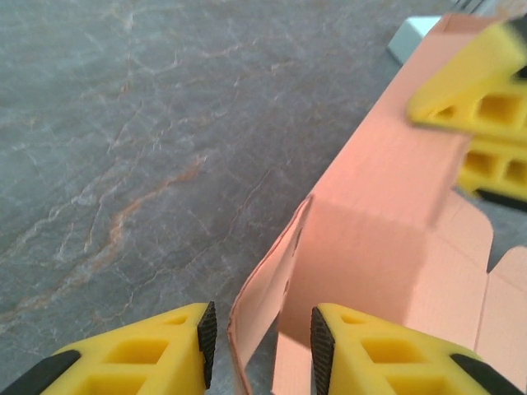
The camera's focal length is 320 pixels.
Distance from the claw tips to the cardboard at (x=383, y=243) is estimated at 4.2cm.
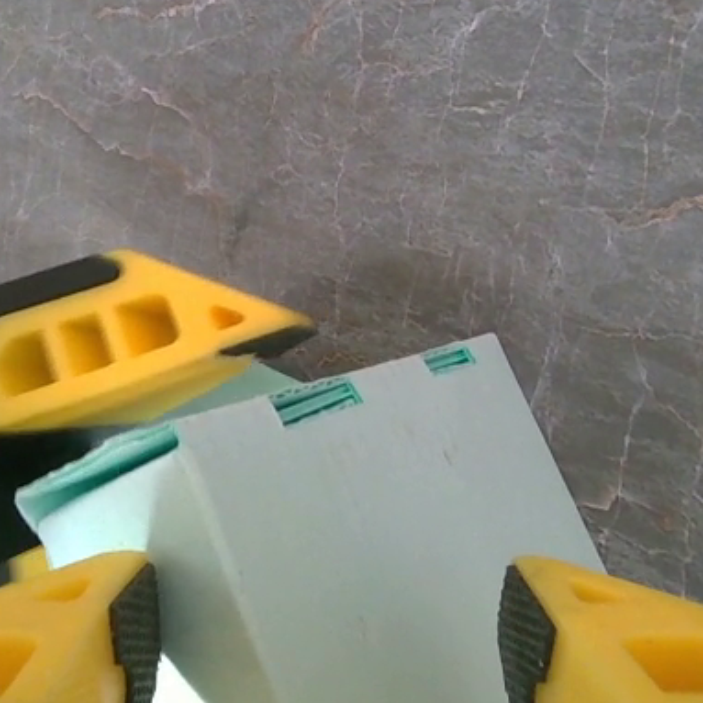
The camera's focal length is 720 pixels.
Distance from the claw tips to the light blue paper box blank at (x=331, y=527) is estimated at 1.2cm.
